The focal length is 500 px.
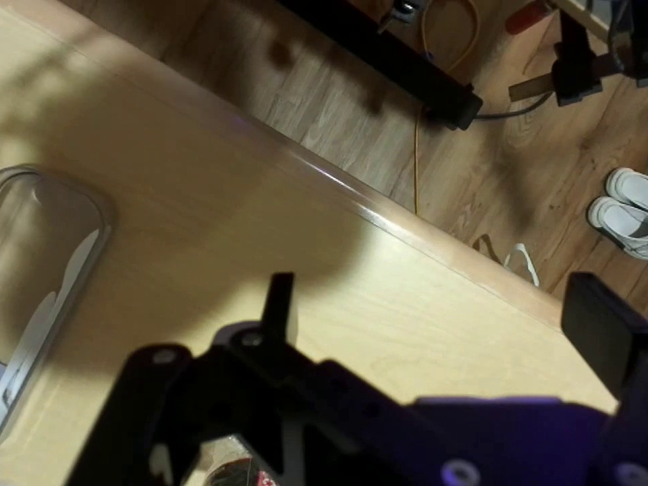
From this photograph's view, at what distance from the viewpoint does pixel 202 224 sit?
1.360 feet

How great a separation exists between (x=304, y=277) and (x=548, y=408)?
0.339m

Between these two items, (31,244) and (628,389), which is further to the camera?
(31,244)

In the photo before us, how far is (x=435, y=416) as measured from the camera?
3.63 inches

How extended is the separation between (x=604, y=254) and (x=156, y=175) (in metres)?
1.236

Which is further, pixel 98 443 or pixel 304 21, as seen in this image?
pixel 304 21

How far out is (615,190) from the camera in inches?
47.77

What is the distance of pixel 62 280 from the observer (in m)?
0.412

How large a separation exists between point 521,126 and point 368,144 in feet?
1.259

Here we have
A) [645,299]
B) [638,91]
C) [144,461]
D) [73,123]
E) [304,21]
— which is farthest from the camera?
[645,299]

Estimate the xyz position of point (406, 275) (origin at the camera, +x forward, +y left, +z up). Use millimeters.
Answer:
(435, -73, -29)

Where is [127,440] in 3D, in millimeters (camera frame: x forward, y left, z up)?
(85, 33, -34)

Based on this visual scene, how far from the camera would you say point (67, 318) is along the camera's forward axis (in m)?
0.418

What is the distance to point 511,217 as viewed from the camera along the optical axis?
1244 mm

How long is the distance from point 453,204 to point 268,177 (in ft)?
2.944

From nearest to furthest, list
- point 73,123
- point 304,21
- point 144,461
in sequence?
point 144,461, point 73,123, point 304,21

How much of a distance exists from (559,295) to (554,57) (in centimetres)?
60.1

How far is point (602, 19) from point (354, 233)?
0.248m

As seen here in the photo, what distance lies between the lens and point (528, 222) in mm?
1249

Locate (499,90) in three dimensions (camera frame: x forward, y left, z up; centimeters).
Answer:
(117.7, -42.1, 36.8)

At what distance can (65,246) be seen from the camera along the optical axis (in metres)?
0.408

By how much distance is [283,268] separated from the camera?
0.426 meters

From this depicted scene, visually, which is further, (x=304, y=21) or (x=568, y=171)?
(x=568, y=171)
